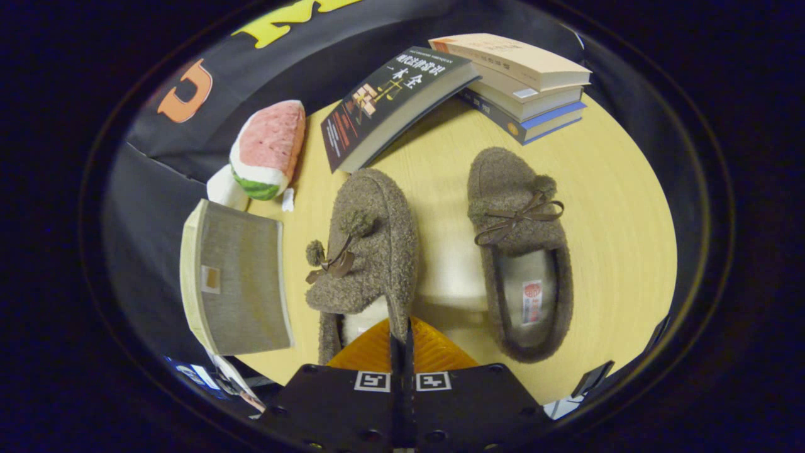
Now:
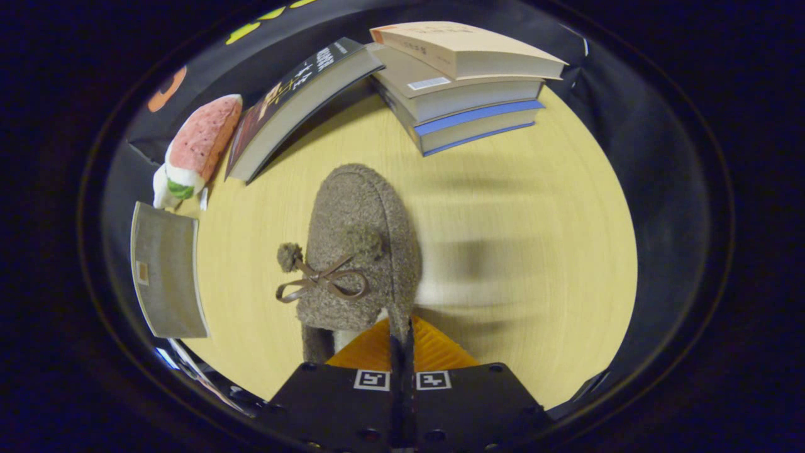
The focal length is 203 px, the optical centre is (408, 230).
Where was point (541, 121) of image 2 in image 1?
[586, 117]
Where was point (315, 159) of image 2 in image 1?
[431, 150]
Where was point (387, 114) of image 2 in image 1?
[478, 114]
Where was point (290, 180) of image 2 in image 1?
[409, 168]
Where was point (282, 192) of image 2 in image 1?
[404, 179]
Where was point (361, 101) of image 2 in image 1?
[448, 104]
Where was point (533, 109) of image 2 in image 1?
[581, 108]
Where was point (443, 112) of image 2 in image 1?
[534, 114]
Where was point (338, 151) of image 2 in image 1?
[452, 143]
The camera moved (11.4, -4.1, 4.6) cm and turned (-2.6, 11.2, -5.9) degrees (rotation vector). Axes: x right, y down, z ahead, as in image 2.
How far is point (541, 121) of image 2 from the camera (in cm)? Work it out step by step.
Match in image 1: (586, 117)
Lens distortion: too large to triangulate
Depth by eye: about 20.8 cm
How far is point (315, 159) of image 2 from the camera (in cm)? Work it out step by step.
Match in image 1: (431, 150)
Lens distortion: too large to triangulate
Depth by eye: about 22.9 cm
